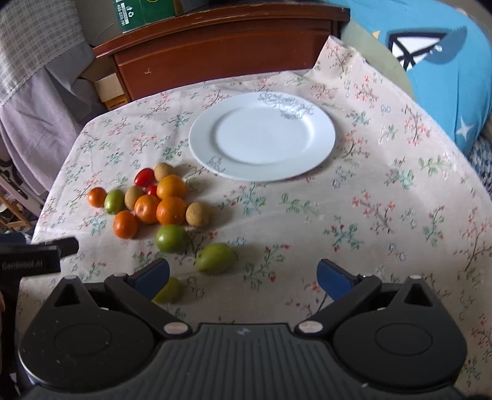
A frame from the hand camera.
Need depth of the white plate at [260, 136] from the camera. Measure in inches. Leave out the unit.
12.2
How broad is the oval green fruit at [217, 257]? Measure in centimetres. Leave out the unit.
3.4
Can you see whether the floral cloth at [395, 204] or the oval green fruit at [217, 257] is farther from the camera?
floral cloth
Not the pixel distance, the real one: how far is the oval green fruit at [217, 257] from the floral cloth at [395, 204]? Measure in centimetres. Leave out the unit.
20.7
